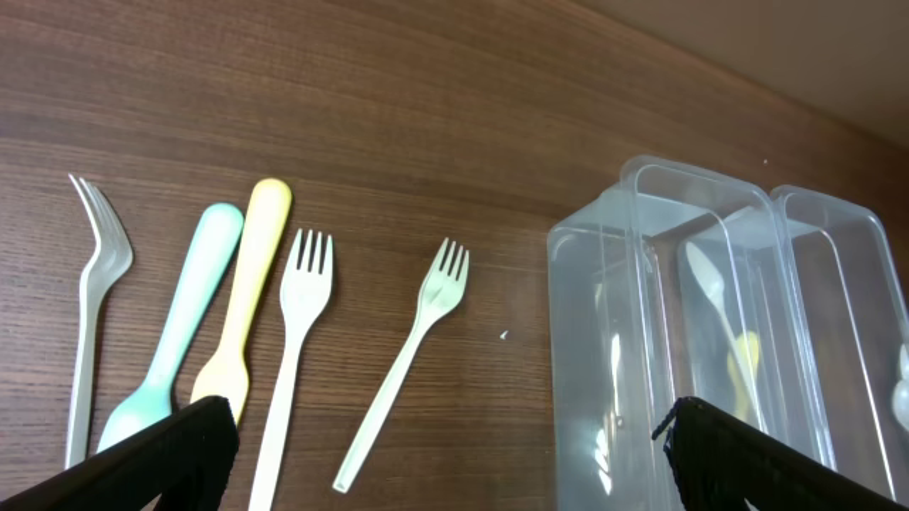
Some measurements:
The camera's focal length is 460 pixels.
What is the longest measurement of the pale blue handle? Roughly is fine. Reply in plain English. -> The longest side of the pale blue handle is approximately 0.10m.
